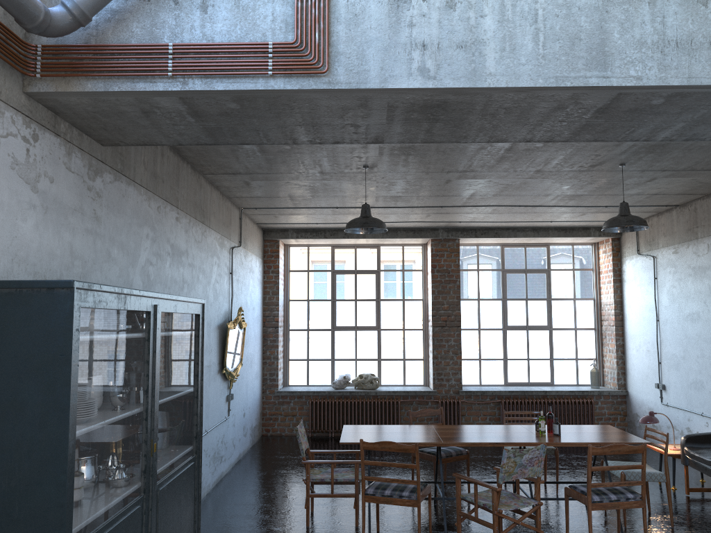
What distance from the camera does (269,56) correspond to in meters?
3.52

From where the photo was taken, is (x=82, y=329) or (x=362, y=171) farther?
(x=362, y=171)

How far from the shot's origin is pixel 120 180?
4.96 m

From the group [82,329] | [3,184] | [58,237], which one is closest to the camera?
[82,329]

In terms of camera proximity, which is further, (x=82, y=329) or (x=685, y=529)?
(x=685, y=529)

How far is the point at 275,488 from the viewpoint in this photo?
7.80 meters

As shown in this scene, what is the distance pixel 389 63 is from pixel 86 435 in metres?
2.58

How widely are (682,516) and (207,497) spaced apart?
5.37 m

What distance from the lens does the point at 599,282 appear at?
40.6ft

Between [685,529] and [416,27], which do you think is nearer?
[416,27]

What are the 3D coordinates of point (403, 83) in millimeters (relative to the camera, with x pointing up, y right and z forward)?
(1045, 276, 3516)

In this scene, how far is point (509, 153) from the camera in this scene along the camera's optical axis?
660 centimetres

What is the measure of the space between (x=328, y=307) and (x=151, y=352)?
8.59 metres

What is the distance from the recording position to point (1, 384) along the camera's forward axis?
287cm

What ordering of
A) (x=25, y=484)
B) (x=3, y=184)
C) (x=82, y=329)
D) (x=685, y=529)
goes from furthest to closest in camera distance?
(x=685, y=529)
(x=3, y=184)
(x=82, y=329)
(x=25, y=484)

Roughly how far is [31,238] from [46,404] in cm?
123

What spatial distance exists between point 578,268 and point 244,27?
1043 centimetres

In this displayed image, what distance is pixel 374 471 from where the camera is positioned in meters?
8.70

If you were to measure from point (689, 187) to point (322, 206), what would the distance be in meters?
5.17

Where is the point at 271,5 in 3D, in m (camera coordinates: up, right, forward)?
(1.52, -0.49, 3.57)

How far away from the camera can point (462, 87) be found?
11.5ft

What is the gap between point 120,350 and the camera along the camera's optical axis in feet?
11.6

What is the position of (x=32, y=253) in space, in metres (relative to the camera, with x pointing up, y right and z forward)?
(0.08, -1.92, 3.66)
